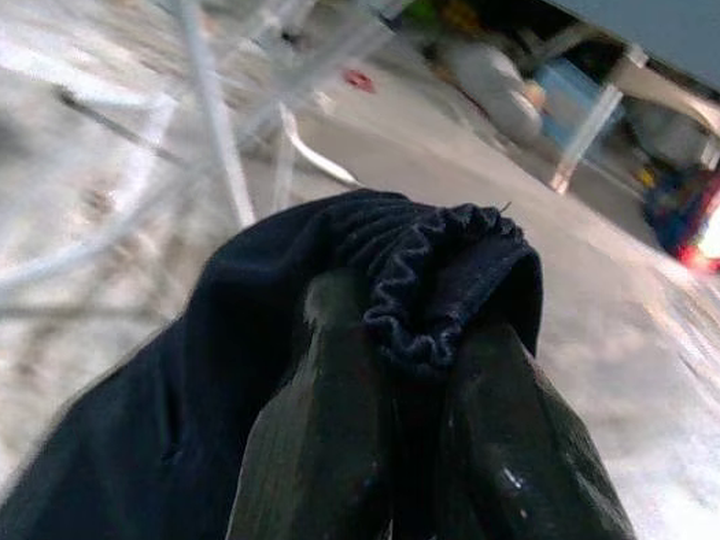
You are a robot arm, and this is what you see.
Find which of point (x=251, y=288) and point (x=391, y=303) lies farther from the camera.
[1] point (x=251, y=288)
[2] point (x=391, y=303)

1

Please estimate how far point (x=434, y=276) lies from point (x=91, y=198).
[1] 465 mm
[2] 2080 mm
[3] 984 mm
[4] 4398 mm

3

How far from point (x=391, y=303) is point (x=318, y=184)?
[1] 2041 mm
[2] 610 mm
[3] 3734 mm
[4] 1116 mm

4

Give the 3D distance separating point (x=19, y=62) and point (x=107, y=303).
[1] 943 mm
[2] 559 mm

2

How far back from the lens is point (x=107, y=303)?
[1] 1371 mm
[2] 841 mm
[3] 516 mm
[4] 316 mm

2

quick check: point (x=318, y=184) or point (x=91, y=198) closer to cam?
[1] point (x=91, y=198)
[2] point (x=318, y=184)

1

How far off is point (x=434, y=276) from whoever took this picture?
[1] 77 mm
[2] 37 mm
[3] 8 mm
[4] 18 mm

1

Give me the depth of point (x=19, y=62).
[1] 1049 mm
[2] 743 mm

1

